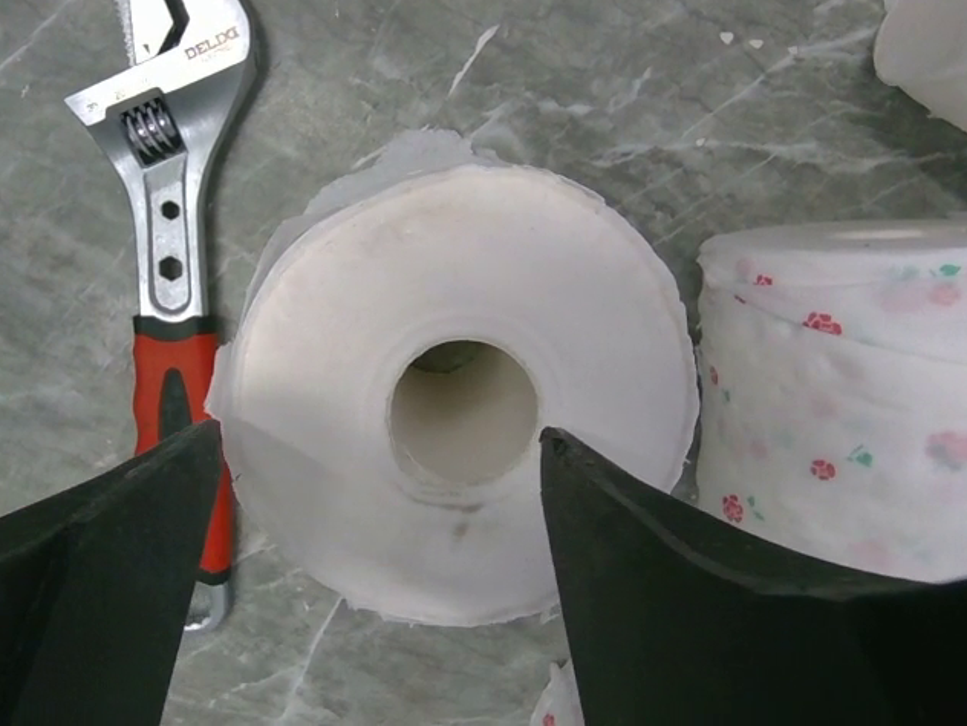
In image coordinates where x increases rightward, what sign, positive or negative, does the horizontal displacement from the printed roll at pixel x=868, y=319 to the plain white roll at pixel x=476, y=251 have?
negative
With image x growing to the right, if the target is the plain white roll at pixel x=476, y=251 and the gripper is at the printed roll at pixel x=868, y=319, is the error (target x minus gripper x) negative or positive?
negative
